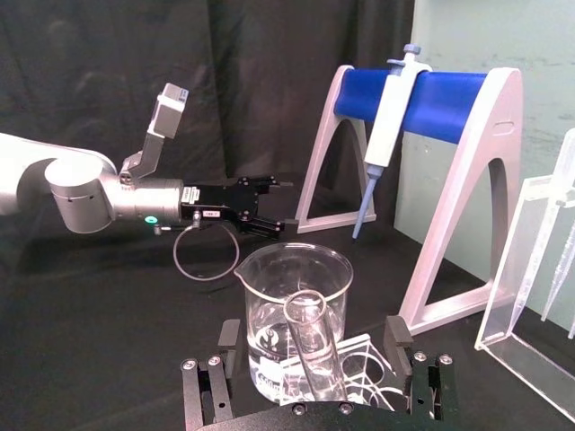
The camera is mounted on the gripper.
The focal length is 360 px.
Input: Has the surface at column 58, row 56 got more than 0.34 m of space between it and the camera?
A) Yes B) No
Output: A
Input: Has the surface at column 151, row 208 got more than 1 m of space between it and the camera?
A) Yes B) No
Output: B
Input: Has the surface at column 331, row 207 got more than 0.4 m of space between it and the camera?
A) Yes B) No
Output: A
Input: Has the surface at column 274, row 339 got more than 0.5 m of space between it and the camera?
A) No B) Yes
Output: A
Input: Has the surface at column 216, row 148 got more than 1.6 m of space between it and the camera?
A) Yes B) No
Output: B
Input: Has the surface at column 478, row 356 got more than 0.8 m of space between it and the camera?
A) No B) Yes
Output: A
